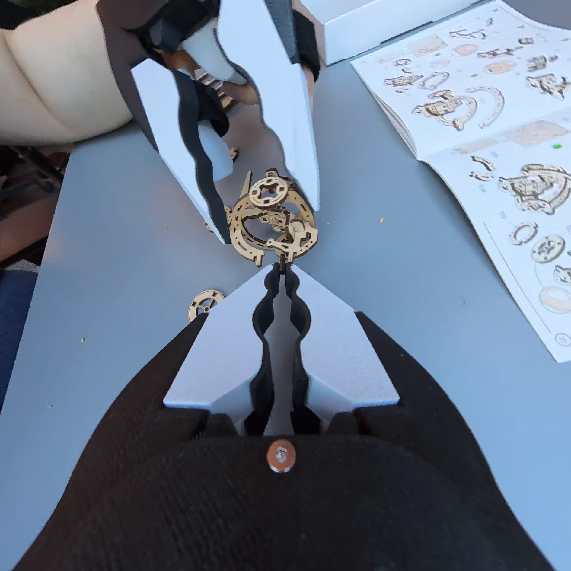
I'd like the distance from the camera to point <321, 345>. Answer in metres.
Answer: Roughly 0.081m.
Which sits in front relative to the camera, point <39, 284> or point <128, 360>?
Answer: Point <128, 360> is closer to the camera.
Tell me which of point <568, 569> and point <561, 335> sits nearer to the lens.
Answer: Point <568, 569>, I think.
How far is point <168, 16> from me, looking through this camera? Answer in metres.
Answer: Depth: 0.118m.
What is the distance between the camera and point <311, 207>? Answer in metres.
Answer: It's roughly 0.136m from the lens.
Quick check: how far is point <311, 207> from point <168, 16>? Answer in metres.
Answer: approx 0.113m
